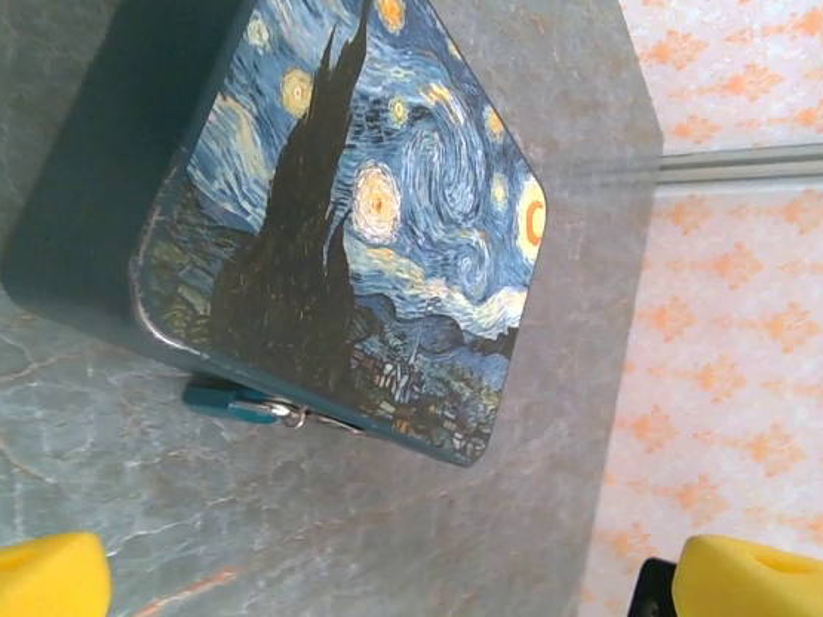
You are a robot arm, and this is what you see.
- TCP to the tiny teal padlock seen at column 235, row 401 along tool axis: 9.9 cm
- the tiny teal padlock seen at column 235, row 401 left or right of hand: left
- lateral move to align with the Starry Night box seen at column 346, row 212: left 1.2 cm
- up/down move to align with the Starry Night box seen at column 346, row 212 (tool frame): up 3.5 cm
- the Starry Night box seen at column 346, row 212 forward offset from fingertips along the gripper's pointing direction: 8.9 cm
